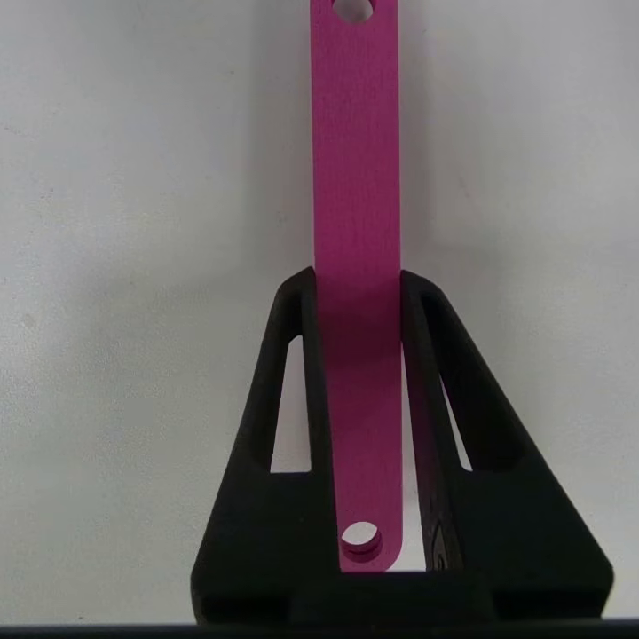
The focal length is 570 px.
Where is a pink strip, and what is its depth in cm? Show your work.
Location: (355, 223)
Edges: (316, 286), (399, 285)
Span in the image = √((399 − 316)² + (286 − 285)²) = 83 px
Real span ≈ 1.7 cm
Depth = focal length × real span ÷ span in the image = 570 × 1.7 ÷ 83 = 11.7 cm
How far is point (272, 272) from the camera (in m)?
0.13
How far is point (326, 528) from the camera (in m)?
0.07
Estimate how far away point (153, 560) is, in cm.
14.2
